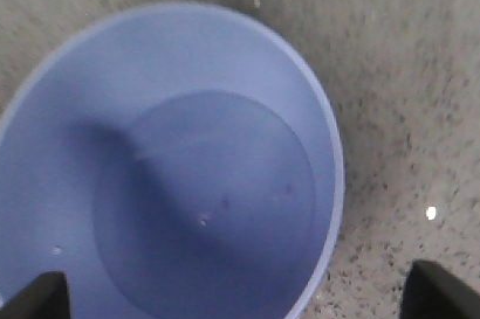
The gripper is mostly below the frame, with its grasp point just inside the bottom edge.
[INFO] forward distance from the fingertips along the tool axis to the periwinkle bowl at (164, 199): 16.3 cm.
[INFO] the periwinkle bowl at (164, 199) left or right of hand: Left.
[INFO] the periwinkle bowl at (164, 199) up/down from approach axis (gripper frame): 5.2 cm down.
